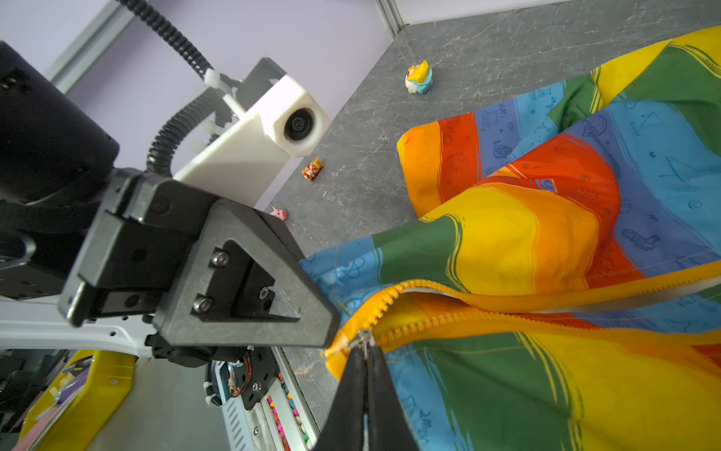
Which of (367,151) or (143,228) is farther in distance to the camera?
(367,151)

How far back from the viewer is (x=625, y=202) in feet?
0.756

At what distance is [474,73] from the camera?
44.9 centimetres

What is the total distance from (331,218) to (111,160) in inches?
13.93

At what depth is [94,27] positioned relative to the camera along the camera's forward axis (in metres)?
0.391

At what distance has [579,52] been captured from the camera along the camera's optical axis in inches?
14.01

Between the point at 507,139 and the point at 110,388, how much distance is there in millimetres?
877

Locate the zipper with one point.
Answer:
(507, 301)

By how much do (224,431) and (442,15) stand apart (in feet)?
2.912

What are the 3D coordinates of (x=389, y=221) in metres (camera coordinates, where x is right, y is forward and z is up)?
(0.041, 0.397, -0.006)

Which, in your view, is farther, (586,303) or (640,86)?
(640,86)

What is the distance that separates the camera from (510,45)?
0.433 m

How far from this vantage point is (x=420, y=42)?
59.7 centimetres

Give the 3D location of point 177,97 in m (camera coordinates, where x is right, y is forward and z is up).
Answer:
(-0.362, 0.491, 0.218)

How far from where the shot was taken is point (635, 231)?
0.218m

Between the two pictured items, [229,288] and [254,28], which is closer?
[229,288]

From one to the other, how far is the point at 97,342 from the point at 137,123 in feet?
1.194

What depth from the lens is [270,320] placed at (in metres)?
0.113
